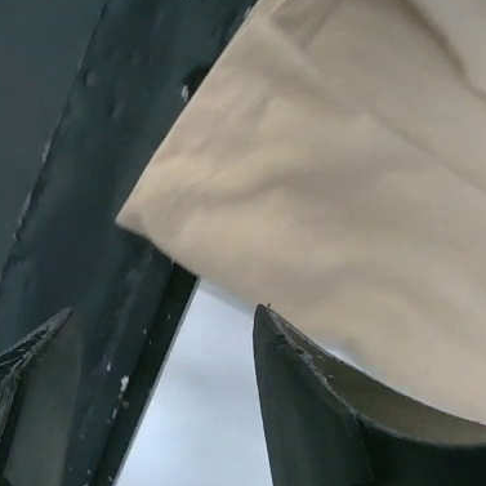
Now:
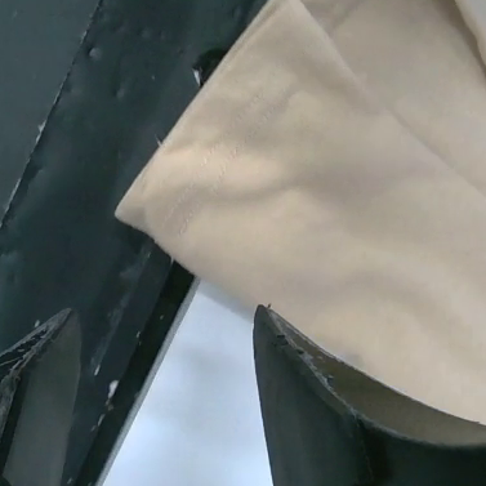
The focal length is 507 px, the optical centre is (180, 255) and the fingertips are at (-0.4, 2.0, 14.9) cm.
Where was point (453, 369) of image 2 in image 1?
[451, 352]
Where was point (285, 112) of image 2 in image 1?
[263, 117]
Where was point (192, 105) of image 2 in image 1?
[180, 117]
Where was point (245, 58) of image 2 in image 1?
[221, 71]
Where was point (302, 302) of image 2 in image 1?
[296, 294]
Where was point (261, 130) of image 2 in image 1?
[242, 135]
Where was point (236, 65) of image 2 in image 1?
[214, 77]
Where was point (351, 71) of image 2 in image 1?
[323, 76]
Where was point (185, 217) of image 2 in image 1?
[178, 220]
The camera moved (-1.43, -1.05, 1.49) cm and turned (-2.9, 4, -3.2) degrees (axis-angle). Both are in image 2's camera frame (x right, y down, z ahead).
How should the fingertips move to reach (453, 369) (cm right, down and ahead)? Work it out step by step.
In image 1: (451, 352)
Lens distortion: small
Without the rotation = (451, 352) rotated by (2.9, -4, 3.2) degrees = (400, 336)
Disparity in x = 400 − 453 = -53 px
Pixels from centre = 400 − 180 = 220 px
Depth = (focal length × move right − pixels from centre × move ahead) / disparity = (507 × (-1.43) − 220 × 1.49) / (-53) = (-725.01 − 327.8) / (-53) = -1052.81 / (-53) = 19.9 cm
Right of the camera = (x − centre x) × depth / focal length = (453 − 180) × 19.9 / 507 = 10.7 cm
Down from the camera = (y − centre y) × depth / focal length = (369 − 255) × 19.9 / 507 = 4.5 cm
From the fingertips = (right, down, depth) − fingertips = (10.7, 4.5, 19.9) − (-0.4, 2.0, 14.9) = (11.1, 2.5, 5.0) cm
If I closed now, would that point be between the fingertips? no
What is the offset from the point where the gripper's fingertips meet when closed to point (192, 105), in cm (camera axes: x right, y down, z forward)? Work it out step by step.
In image 1: (180, 117)
Lens distortion: small
Without the rotation = (180, 117) rotated by (2.9, -4, 3.2) degrees = (153, 88)
Disparity in x = 153 − 192 = -39 px
Pixels from centre = 153 − 180 = -27 px
Depth = (focal length × move right − pixels from centre × move ahead) / disparity = (507 × (-1.43) − (-27) × 1.49) / (-39) = (-725.01 − (-40.23)) / (-39) = -684.78 / (-39) = 17.6 cm
Right of the camera = (x − centre x) × depth / focal length = (192 − 180) × 17.6 / 507 = 0.4 cm
Down from the camera = (y − centre y) × depth / focal length = (105 − 255) × 17.6 / 507 = -5.2 cm
From the fingertips = (right, down, depth) − fingertips = (0.4, -5.2, 17.6) − (-0.4, 2.0, 14.9) = (0.8, -7.2, 2.7) cm
If I closed now, would that point be between the fingertips? no
